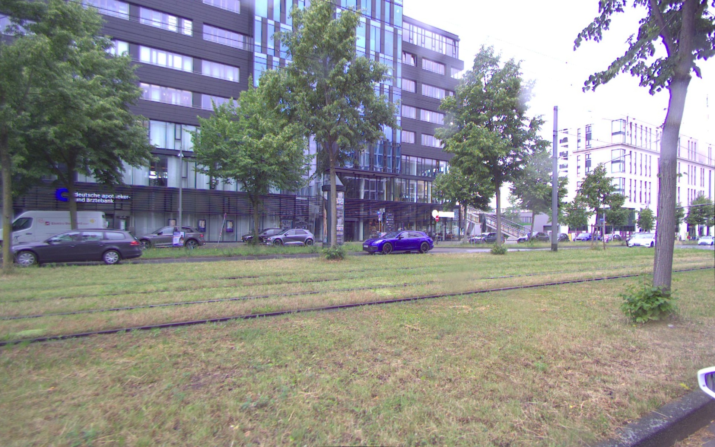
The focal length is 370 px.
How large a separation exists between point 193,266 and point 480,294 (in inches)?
361

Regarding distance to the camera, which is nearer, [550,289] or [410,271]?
[550,289]

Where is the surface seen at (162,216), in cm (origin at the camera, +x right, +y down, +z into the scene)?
(-1837, -89, 3407)

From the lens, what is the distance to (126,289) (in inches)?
304

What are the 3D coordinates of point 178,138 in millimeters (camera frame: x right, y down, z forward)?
(-17251, -8014, 34895)

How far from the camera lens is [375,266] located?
12.4 meters

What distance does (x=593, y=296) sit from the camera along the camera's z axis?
7.39 metres

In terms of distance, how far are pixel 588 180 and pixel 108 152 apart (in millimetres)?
29126

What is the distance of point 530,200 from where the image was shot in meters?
40.4

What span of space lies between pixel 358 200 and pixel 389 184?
563cm

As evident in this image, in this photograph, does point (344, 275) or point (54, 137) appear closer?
point (344, 275)

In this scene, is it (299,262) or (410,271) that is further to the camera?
(299,262)

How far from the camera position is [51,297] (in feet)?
21.8

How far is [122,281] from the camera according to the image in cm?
884

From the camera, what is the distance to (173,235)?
23.2 meters

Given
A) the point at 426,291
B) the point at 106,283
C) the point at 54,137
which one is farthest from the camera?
the point at 54,137

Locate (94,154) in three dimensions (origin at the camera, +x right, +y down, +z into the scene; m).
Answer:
(-13.97, -3.66, 19.30)

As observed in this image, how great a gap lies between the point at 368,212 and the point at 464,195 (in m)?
22.4

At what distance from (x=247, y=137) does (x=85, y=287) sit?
6.90 meters

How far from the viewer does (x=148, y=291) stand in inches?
291

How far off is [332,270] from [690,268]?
12478 mm

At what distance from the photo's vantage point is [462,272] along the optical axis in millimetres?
10845

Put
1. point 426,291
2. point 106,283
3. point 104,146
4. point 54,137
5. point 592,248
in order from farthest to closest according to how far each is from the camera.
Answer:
point 592,248
point 104,146
point 54,137
point 106,283
point 426,291
